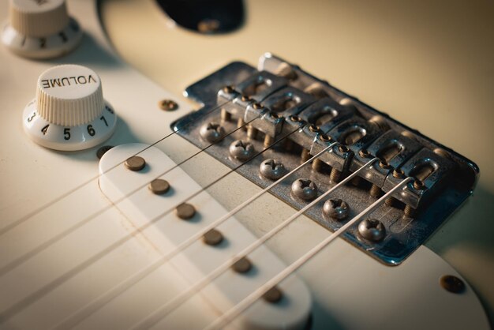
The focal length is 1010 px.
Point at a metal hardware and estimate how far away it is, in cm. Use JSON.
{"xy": [349, 151], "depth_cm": 27.1}
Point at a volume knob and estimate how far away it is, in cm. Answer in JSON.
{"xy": [69, 110], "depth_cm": 26.9}
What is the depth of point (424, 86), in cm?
31.8
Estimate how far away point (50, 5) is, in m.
0.302
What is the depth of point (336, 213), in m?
0.261
